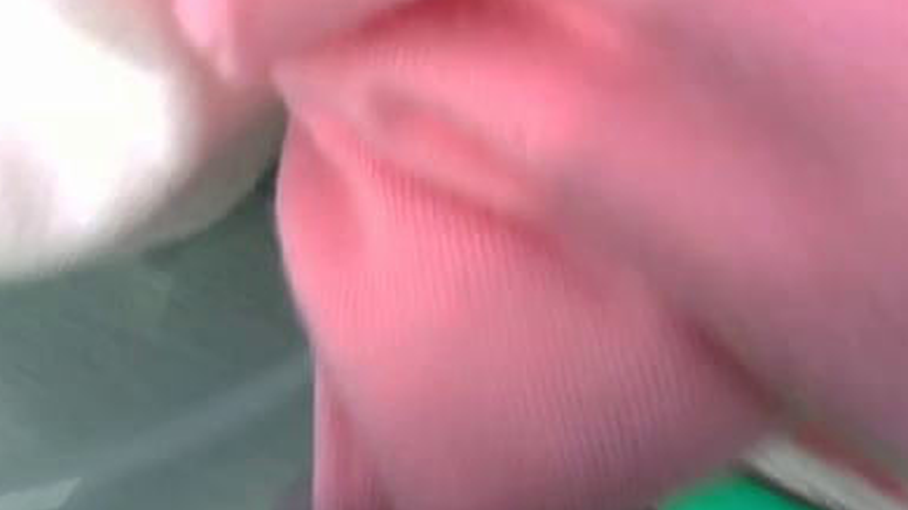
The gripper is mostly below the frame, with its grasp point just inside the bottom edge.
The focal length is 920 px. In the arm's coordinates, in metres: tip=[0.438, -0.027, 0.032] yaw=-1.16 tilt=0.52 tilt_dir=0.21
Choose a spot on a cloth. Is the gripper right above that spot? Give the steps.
Cloth: at (707, 136)
Spot straight below the gripper: (479, 458)
Offset right in the image ~ 0.014 m
Offset up in the image ~ 0.063 m
Image right, in the arm's axes = (cos(yaw), sin(yaw)) = (cos(-1.16), sin(-1.16)) = (0.399, -0.917)
Image up, in the arm's axes = (-sin(yaw), cos(yaw)) = (0.917, 0.399)
Move = offset right * image right + offset up * image up = 0.014 * (0.399, -0.917) + 0.063 * (0.917, 0.399) = (0.063, 0.012) m
Goal = tip + move = (0.438, -0.027) + (0.063, 0.012) = (0.501, -0.015) m
Distance to move = sqrt(0.063**2 + 0.012**2) = 0.064 m
Lined up (within 0.02 m)? 0.064 >= 0.02, so no
